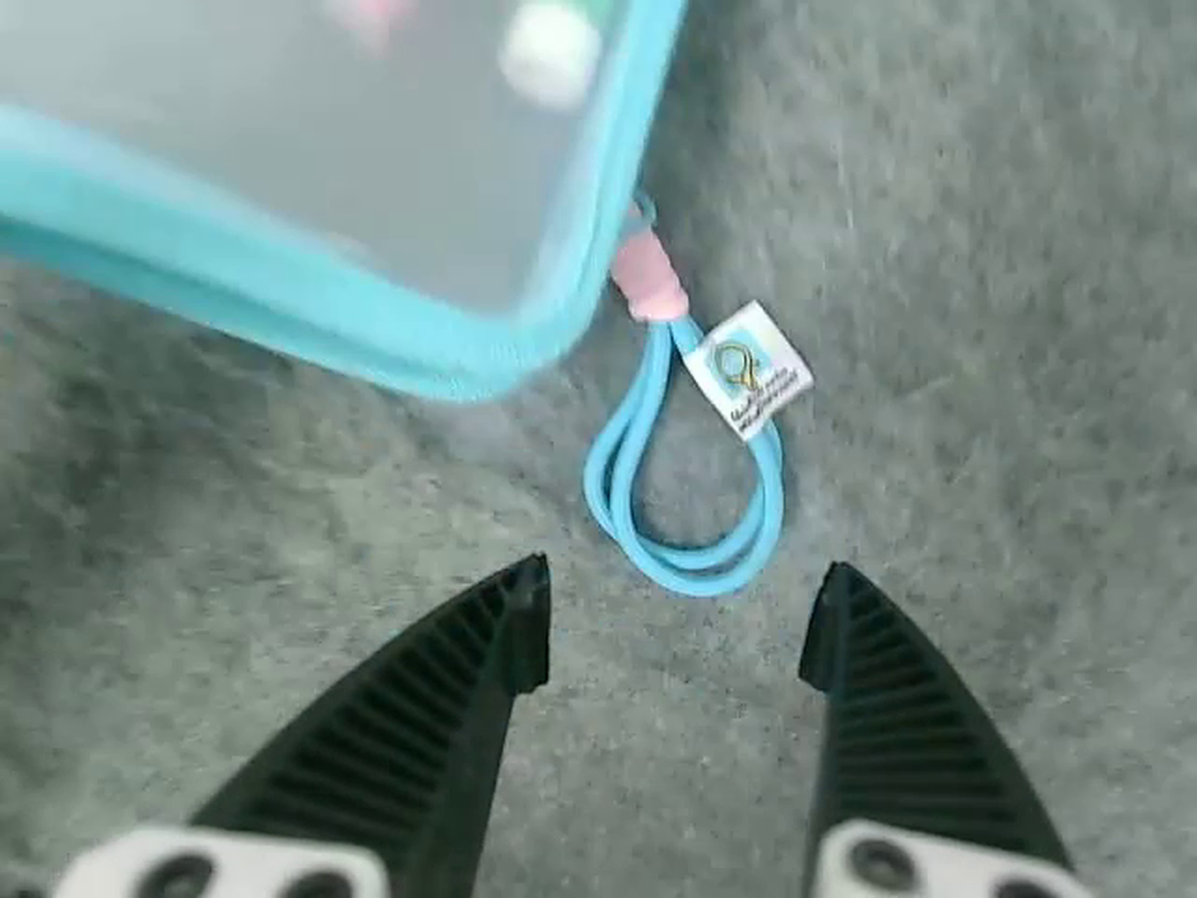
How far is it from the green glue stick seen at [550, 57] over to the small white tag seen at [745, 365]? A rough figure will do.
10 centimetres
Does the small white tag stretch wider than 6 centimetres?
No
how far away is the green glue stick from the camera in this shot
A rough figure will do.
22 centimetres
